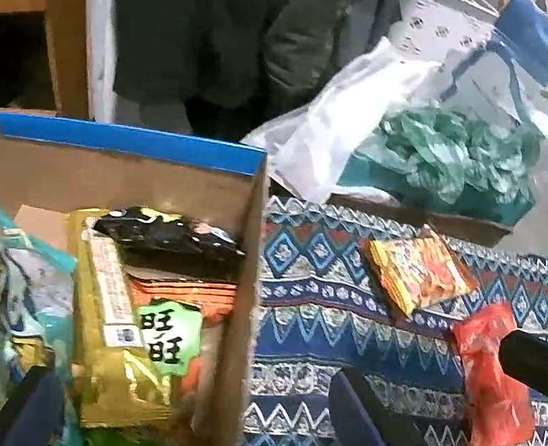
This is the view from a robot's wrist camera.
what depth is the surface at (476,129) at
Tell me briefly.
Around 55.0 cm.
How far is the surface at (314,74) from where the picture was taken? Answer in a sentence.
It's 52.9 cm away.
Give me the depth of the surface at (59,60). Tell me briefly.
Estimated at 62.2 cm.
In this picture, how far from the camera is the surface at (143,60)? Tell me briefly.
51.0 cm or so.
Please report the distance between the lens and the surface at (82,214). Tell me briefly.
32.6 cm, roughly.
